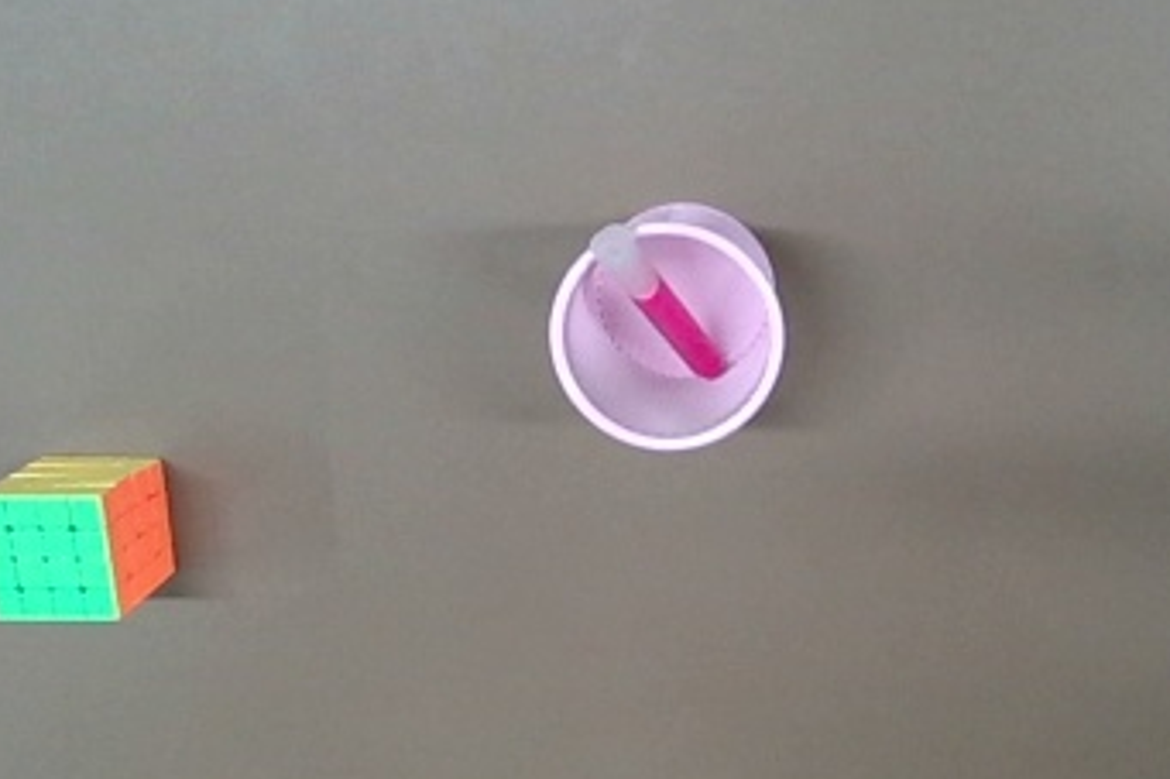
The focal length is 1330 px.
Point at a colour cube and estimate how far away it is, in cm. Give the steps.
Position in the image: (77, 533)
Edge pixels: (73, 458), (73, 619)
Apparent size = 619 - 458 = 161 px
Physical size: about 7.5 cm
Distance from the camera = focal length * physical size / apparent size = 1330 * 7.5 / 161 = 62.0 cm
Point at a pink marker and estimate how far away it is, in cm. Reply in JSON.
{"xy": [615, 248], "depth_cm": 49.5}
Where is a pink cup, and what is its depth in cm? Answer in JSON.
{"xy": [626, 379], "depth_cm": 58.3}
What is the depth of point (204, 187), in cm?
60.2
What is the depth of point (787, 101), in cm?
58.2
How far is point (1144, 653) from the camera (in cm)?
64.4
